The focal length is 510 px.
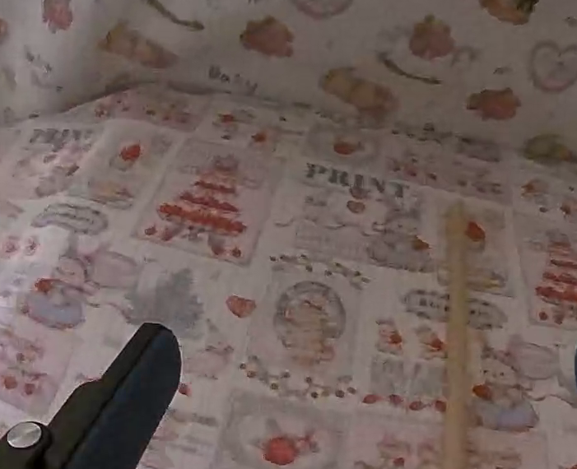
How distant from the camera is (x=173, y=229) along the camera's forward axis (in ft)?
0.713

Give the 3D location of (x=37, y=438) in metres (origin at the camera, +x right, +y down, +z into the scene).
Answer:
(-0.043, 0.035, 0.073)

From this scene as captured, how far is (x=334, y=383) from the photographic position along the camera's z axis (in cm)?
17.5

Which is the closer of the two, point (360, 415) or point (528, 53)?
point (360, 415)

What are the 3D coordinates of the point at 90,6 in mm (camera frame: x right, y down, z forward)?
(-116, -123, 250)

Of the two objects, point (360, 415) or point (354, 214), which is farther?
point (354, 214)

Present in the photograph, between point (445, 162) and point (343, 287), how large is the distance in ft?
0.360

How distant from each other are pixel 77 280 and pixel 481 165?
0.219m

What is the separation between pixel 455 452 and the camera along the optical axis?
15.8 centimetres

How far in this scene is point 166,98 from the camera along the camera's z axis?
28.3 centimetres

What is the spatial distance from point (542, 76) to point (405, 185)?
9.9 cm

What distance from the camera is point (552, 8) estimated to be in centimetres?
21.2

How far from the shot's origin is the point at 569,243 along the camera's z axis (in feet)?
0.769

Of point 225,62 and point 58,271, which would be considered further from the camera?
point 225,62

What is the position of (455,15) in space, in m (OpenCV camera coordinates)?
(0.081, -0.109, 0.224)

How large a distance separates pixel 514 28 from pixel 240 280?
0.182 m

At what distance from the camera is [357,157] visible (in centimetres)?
26.5

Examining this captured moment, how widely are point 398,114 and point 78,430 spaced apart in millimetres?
246

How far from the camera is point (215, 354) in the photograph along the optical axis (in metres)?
0.179

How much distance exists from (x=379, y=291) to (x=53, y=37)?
0.237 meters

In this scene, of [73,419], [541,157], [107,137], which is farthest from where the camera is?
[541,157]

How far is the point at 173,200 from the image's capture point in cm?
23.0

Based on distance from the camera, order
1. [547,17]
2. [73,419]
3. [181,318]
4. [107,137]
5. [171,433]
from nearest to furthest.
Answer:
[73,419] → [171,433] → [181,318] → [547,17] → [107,137]
